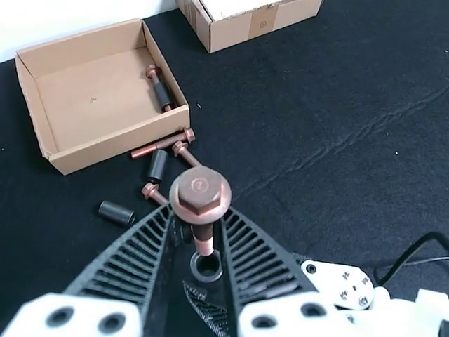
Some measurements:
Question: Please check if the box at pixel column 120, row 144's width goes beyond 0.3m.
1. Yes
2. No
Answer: 2. No

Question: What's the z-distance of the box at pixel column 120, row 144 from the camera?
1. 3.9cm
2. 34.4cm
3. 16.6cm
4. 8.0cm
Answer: 2. 34.4cm

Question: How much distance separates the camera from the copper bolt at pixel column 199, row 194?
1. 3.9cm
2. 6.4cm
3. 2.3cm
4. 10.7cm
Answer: 4. 10.7cm

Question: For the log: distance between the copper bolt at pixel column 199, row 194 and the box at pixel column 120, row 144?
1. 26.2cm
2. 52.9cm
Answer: 1. 26.2cm

